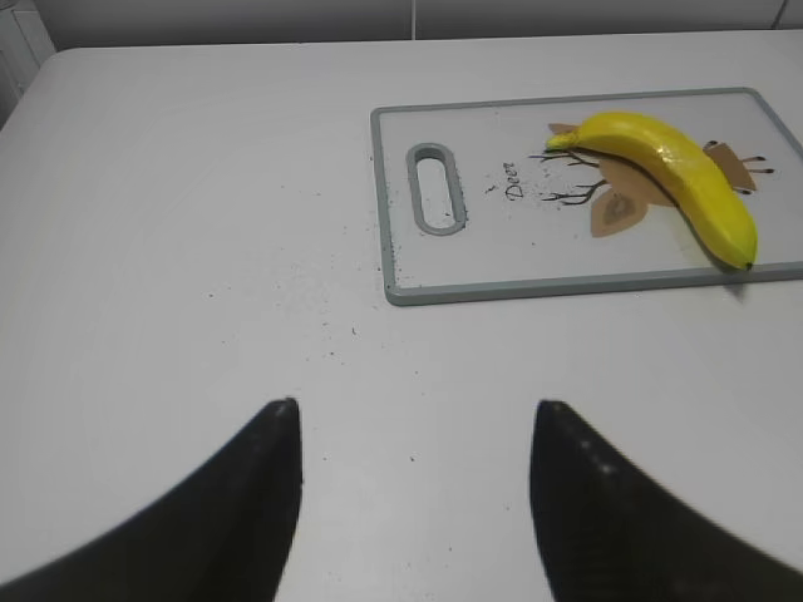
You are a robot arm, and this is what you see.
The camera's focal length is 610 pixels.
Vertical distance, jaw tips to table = 22.9 cm
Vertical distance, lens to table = 34.2 cm
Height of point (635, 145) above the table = 3.1 cm
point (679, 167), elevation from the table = 3.6 cm
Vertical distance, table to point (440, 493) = 0.0 cm
